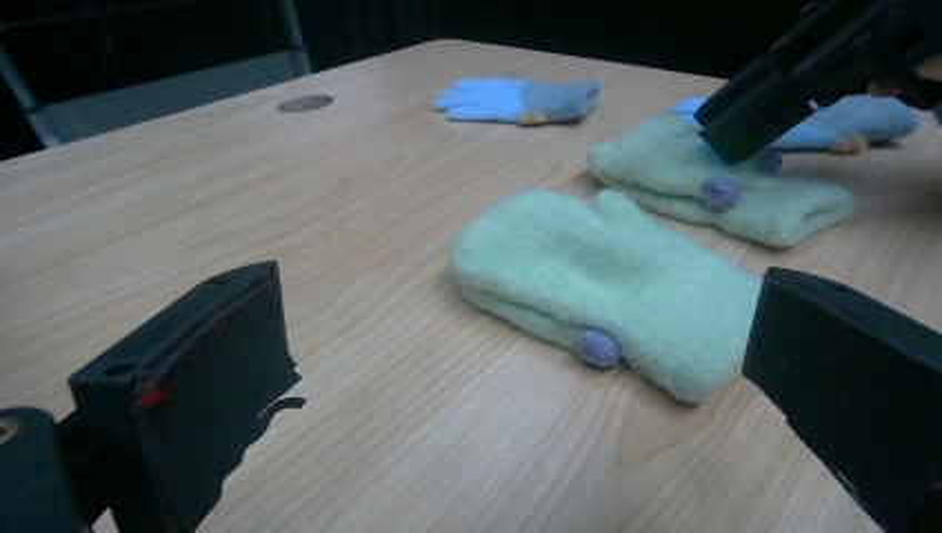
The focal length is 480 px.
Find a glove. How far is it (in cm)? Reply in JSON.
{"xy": [567, 265], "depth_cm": 18.3}
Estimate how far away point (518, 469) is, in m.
0.14
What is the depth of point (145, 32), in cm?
145.9
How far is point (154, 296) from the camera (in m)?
0.21
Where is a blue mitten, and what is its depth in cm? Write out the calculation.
Location: (525, 103)
Edges: (436, 99), (596, 103)
Size in pixels = sqrt((596 - 436)^2 + (103 - 99)^2) = 160 px
Actual size: about 12.8 cm
Depth = focal length * actual size / size in pixels = 480 * 12.8 / 160 = 38.4 cm
